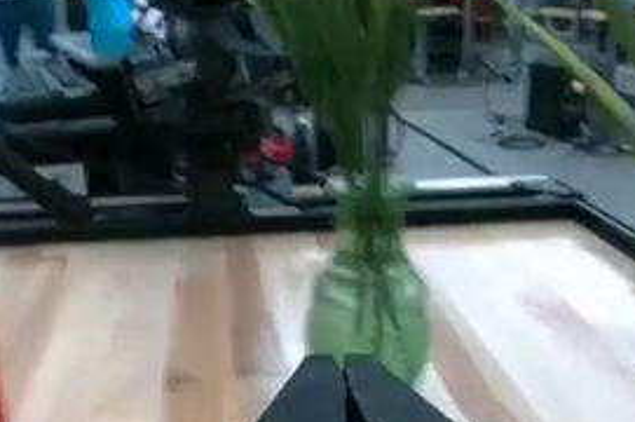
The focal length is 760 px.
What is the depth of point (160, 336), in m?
0.549
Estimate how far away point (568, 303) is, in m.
0.585
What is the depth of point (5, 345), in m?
0.539
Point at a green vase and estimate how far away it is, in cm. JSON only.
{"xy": [369, 301], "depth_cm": 41.6}
